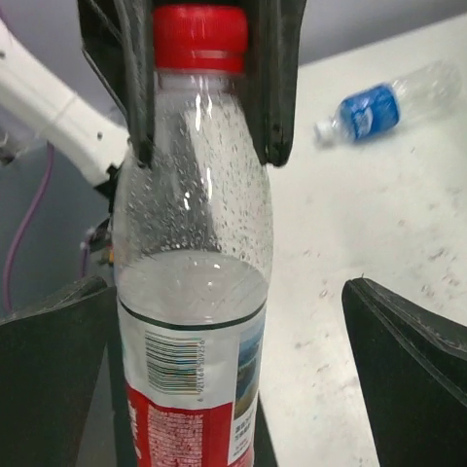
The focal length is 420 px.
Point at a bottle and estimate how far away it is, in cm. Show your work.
Position in the image: (194, 208)
Edges: (113, 235), (271, 235)
Size in pixels = 271 - 113 = 158 px
Actual size ≈ 5.5 cm
Distance = focal length × actual size / size in pixels = 420 × 5.5 / 158 = 14.6 cm
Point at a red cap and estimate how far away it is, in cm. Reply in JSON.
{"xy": [199, 31], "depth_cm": 12.5}
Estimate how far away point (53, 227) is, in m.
0.66
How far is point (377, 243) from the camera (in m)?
0.54
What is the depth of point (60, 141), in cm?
47.5
